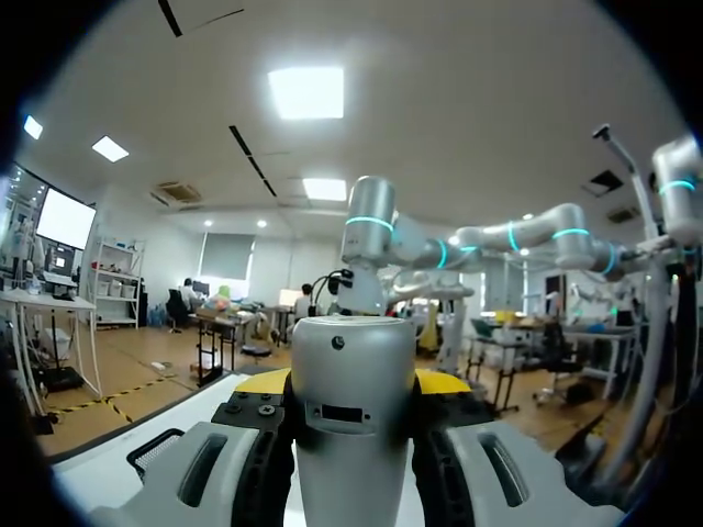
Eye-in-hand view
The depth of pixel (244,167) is 8.7 ft.
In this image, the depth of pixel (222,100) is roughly 4.7 ft.
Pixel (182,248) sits 14.2 ft from the camera.
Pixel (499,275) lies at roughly 14.7 ft from the camera.
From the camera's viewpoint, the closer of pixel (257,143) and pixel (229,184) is pixel (257,143).
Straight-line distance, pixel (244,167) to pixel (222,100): 4.1 ft.
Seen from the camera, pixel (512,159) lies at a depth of 6.6 ft.
